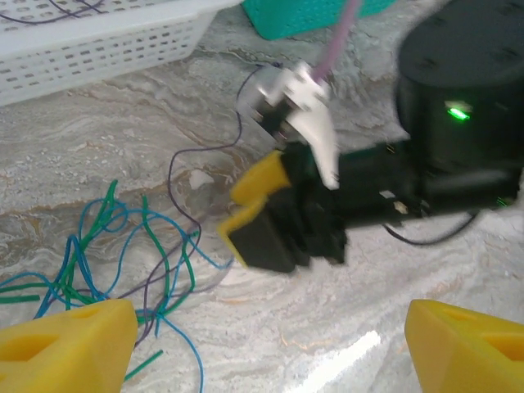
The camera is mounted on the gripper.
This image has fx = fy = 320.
sideways alignment to the white basket located at column 133, row 20: left 88 mm
sideways alignment to the teal basket located at column 277, row 20: right 6 mm
the teal basket located at column 277, row 20 approach depth from the fingertips: 299 mm
